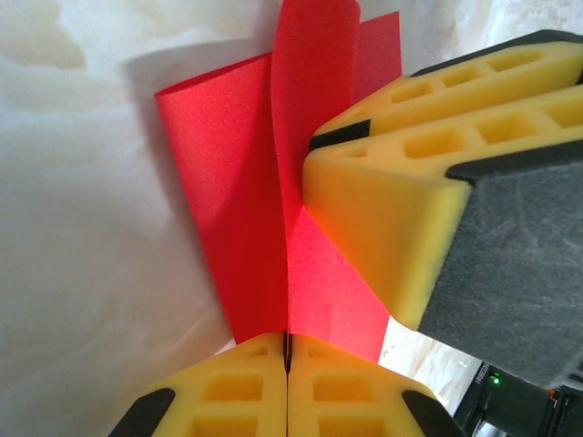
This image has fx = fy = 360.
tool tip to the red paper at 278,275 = 2.0 cm.
